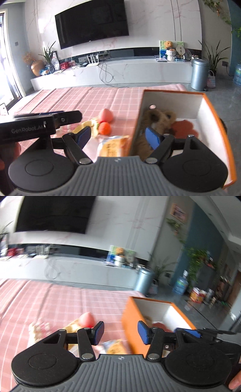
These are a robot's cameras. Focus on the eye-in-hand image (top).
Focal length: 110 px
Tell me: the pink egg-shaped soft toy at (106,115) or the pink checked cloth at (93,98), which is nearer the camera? The pink egg-shaped soft toy
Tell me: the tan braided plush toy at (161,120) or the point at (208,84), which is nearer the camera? The tan braided plush toy at (161,120)
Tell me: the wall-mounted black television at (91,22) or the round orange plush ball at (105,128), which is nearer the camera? The round orange plush ball
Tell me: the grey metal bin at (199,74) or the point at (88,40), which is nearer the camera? The grey metal bin at (199,74)
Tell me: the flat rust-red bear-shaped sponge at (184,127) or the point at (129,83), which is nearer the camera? The flat rust-red bear-shaped sponge at (184,127)
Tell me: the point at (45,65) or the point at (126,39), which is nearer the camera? The point at (126,39)
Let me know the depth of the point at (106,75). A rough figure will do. About 1.7 m
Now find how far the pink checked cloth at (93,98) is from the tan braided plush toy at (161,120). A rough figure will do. About 0.4 m
